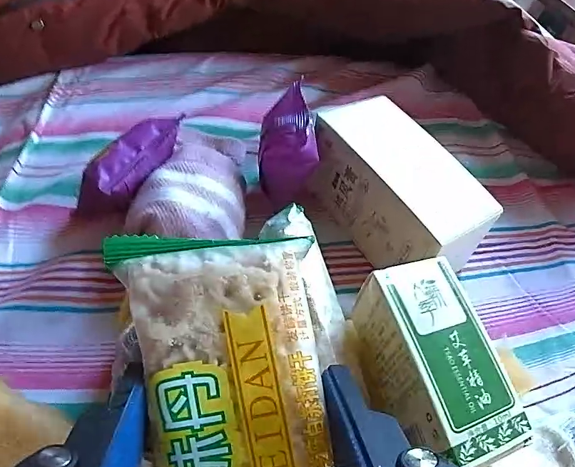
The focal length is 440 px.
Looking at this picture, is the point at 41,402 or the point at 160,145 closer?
the point at 41,402

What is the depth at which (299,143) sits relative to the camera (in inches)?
8.10

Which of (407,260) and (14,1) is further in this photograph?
(14,1)

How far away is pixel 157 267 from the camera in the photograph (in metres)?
0.11

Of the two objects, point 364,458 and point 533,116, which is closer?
point 364,458

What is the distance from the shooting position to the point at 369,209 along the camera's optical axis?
0.705 feet

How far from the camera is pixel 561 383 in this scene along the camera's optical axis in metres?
0.20

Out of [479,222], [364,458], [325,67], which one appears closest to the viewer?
[364,458]

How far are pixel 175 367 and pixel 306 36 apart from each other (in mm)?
318

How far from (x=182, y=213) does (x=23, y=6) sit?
0.25 m

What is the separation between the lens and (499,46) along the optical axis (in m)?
0.29

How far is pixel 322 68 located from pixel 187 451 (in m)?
0.32

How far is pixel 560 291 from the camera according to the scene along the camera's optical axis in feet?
0.77

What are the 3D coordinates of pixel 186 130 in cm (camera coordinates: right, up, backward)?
(-6.5, 6.8, -27.5)

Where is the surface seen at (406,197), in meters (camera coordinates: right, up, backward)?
(0.055, 0.017, -0.194)

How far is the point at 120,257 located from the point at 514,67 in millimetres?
304

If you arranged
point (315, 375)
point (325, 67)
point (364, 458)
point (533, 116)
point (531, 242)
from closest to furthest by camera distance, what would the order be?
point (364, 458), point (315, 375), point (531, 242), point (533, 116), point (325, 67)

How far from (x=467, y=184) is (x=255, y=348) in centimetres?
14.8

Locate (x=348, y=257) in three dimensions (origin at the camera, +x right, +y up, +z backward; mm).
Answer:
(33, -12, -232)

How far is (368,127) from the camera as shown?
0.729 feet

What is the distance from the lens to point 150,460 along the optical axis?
3.89 inches

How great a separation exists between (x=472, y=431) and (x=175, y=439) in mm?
82

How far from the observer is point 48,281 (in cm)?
19.1
